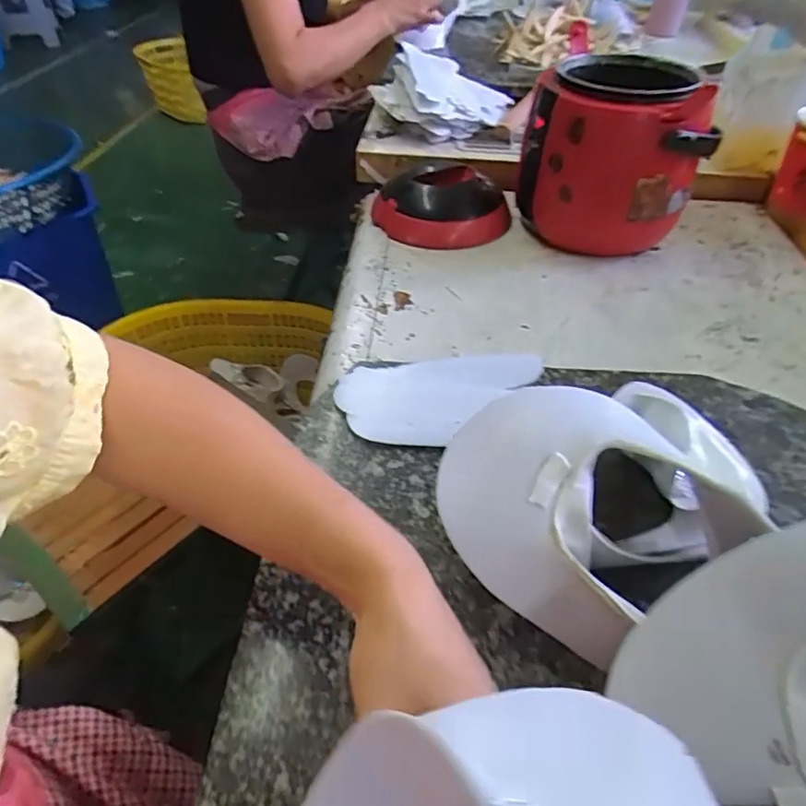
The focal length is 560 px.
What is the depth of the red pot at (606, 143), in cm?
61.0
